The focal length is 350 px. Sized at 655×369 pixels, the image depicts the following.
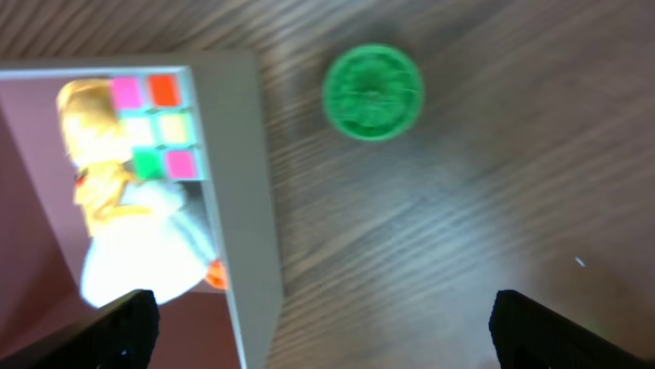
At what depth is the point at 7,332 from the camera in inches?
9.45

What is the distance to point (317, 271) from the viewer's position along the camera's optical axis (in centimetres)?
26.9

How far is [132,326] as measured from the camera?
0.083m

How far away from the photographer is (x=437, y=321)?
27.7cm

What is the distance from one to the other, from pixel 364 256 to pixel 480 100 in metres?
0.130

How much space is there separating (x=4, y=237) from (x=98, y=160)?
0.123m

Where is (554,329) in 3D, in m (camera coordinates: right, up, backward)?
(0.046, -0.029, -0.072)

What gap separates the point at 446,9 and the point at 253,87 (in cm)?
11.4

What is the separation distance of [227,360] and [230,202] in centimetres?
13.6

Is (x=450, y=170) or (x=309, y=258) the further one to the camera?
(x=309, y=258)

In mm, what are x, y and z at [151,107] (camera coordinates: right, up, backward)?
(-84, 37, -165)

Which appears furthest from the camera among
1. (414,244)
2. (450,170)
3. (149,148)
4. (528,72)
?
(414,244)

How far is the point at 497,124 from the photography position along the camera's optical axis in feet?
0.690

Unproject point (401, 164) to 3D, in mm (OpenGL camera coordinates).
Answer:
(47, 13, -227)

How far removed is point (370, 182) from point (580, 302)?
17.8 centimetres

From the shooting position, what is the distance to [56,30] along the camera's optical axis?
212mm

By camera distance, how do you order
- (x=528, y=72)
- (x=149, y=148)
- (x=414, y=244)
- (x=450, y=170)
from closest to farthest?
(x=149, y=148)
(x=528, y=72)
(x=450, y=170)
(x=414, y=244)

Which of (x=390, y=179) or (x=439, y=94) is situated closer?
(x=439, y=94)

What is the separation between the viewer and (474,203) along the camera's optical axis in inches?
9.17

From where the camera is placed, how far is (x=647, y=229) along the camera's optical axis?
0.750ft

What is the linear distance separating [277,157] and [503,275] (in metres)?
0.181

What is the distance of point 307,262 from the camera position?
0.873 feet

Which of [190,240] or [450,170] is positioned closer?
[190,240]
